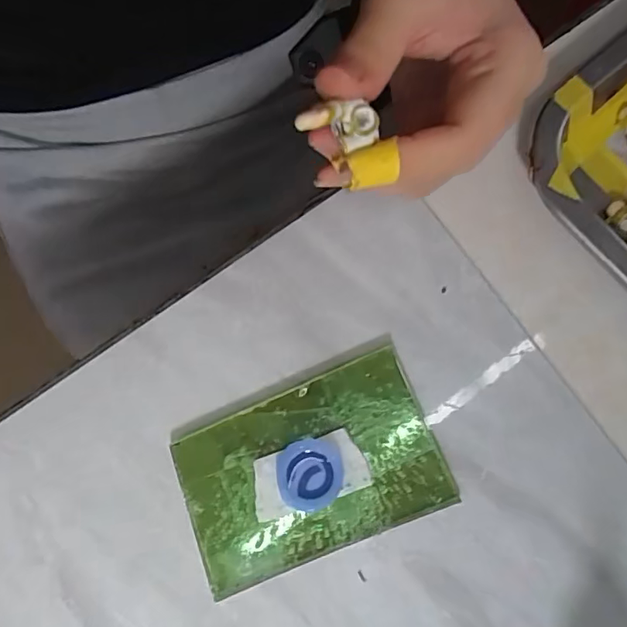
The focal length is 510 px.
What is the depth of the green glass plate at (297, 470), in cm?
20.9
